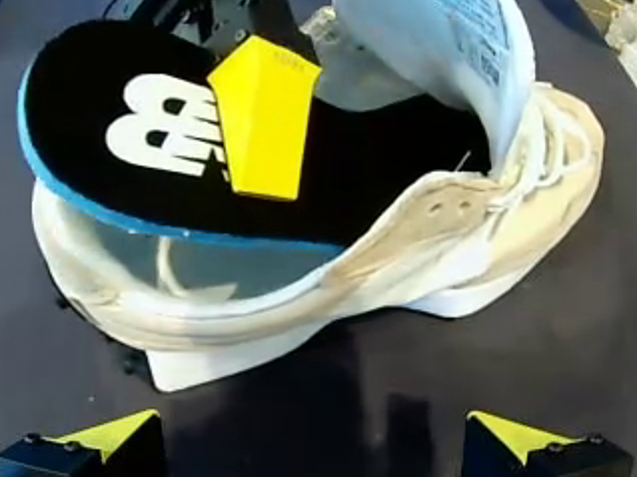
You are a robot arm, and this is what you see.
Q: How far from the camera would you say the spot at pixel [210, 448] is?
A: 18.0 centimetres.
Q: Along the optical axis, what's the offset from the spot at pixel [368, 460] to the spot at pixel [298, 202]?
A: -6.9 centimetres.
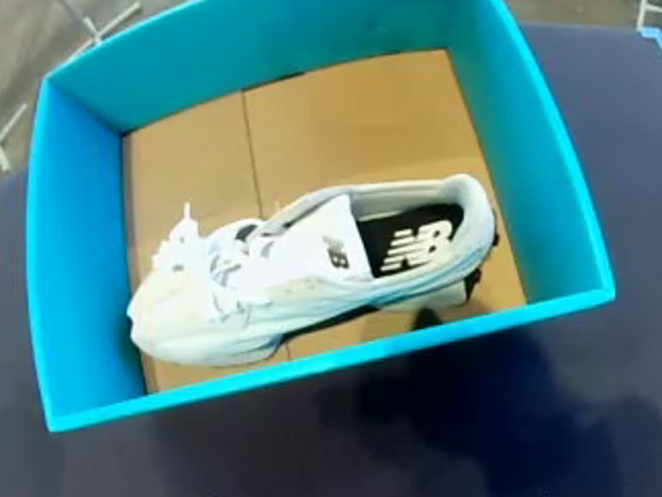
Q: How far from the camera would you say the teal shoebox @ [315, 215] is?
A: 27.4 centimetres.
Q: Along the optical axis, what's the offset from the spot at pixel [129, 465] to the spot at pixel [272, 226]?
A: -6.9 centimetres.
